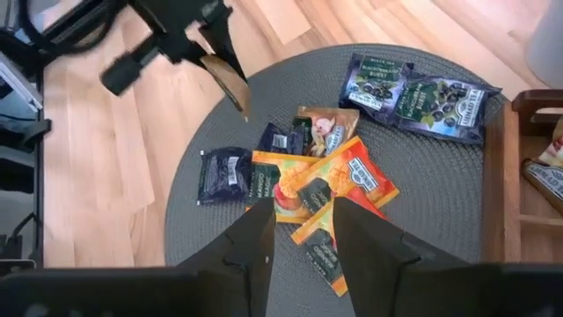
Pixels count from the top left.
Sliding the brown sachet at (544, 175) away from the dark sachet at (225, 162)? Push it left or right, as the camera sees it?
right
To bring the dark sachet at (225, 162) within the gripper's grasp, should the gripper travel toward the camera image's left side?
yes
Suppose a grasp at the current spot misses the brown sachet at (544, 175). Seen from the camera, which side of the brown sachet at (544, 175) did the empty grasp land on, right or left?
left
